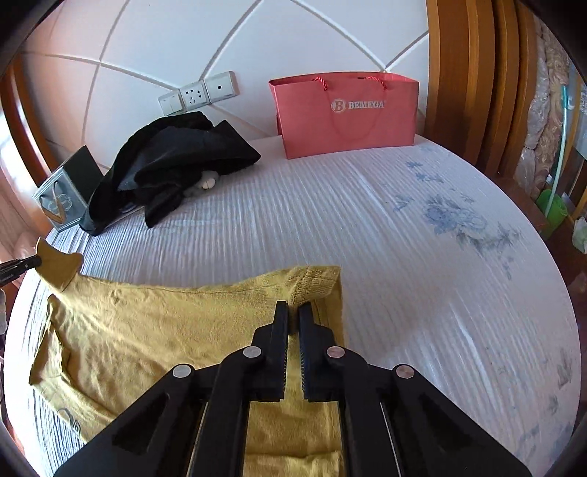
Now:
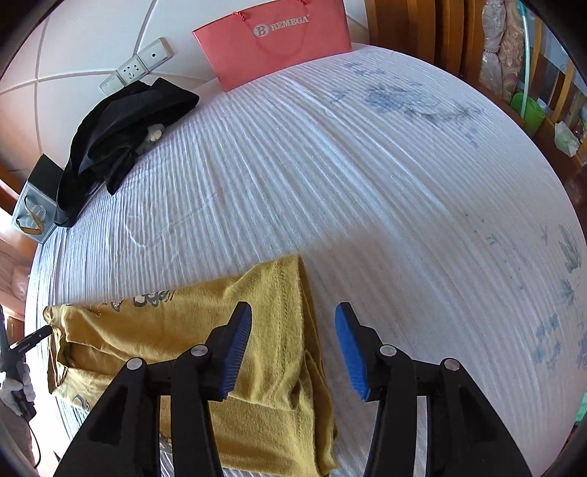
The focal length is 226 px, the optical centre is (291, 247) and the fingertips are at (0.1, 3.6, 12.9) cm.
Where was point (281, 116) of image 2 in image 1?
[346, 214]
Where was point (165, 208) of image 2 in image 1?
[211, 276]
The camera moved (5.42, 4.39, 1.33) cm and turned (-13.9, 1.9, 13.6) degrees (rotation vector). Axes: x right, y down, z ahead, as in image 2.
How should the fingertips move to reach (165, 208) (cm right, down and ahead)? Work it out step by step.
Match in image 1: (211, 276)
Lens distortion: too large to triangulate
Depth by eye ≈ 24.0 cm
Right of the camera ≈ -15.4 cm
Down from the camera ≈ -4.7 cm
From the fingertips = (right, down, depth) − fingertips = (-15.4, -4.7, 24.0) − (0.1, 3.6, 12.9) = (-15.5, -8.3, 11.1) cm
Would closing now pinch that exact spot? no
